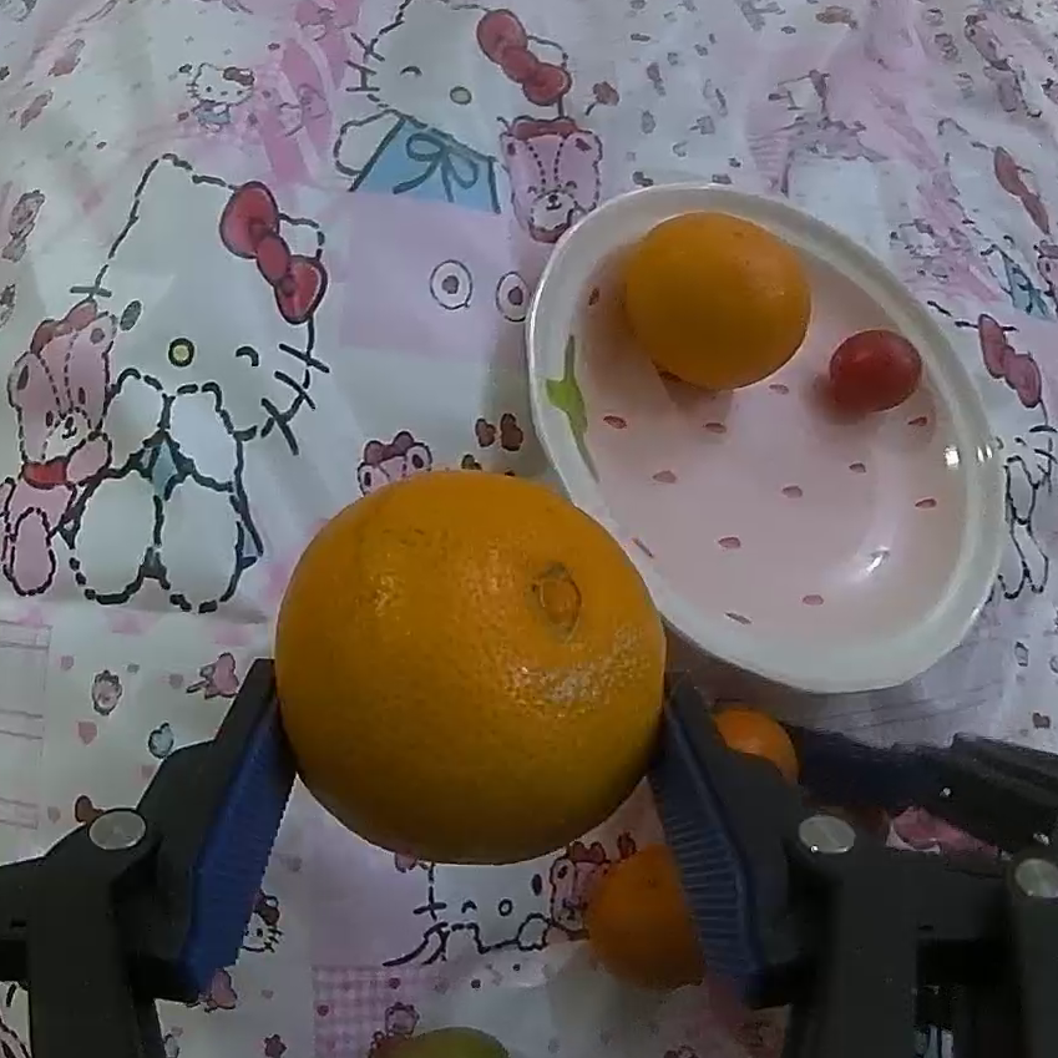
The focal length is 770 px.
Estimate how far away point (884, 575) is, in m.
0.251
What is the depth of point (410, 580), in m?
0.098
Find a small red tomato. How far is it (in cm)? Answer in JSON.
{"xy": [876, 366], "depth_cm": 26.4}
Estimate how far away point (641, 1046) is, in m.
0.176
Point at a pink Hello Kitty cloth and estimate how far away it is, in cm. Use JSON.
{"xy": [281, 52], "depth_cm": 25.2}
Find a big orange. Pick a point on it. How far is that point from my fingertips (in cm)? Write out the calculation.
Where the fingertips would meet: pixel (468, 690), depth ≈ 13.1 cm
Big orange: pixel (467, 654), depth ≈ 9.4 cm
Ahead = object depth - fingertip depth = 9.4 - 13.1 = -3.7 cm
Right of the fingertips ≈ 0.0 cm
Down from the fingertips ≈ -1.4 cm
Total distance = √(ahead² + right² + down²) = √((-3.7)² + 0.0² + (-1.4)²) = 4.0 cm
